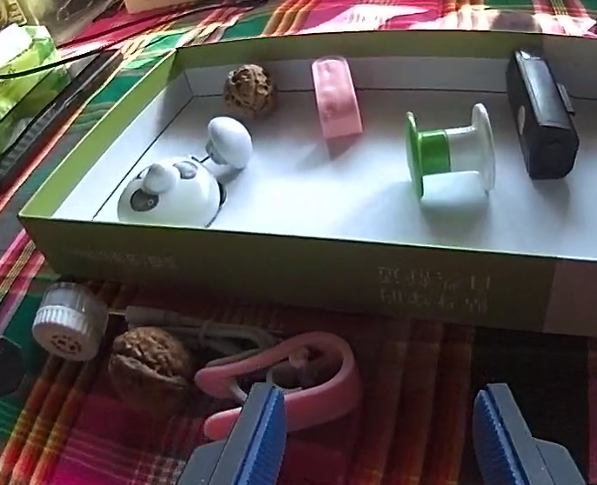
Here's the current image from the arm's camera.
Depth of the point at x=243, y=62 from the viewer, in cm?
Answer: Approximately 28.5 cm
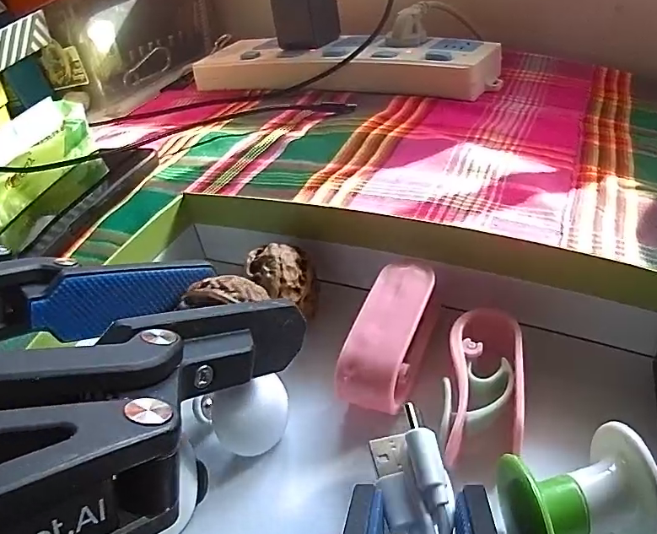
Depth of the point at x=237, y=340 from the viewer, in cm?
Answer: Approximately 11.2 cm
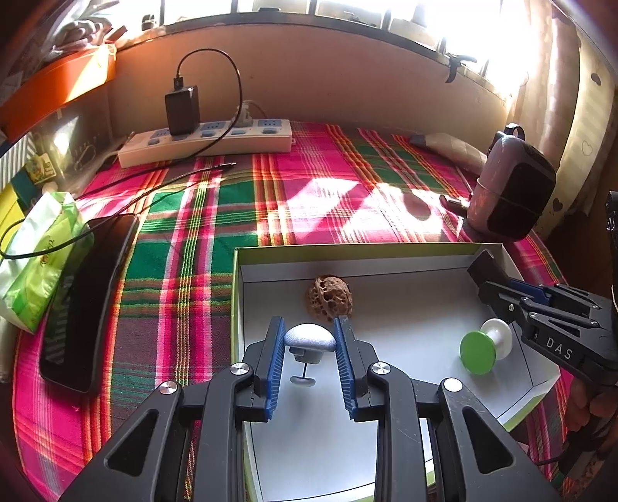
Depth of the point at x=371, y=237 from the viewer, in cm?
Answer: Approximately 20.5 cm
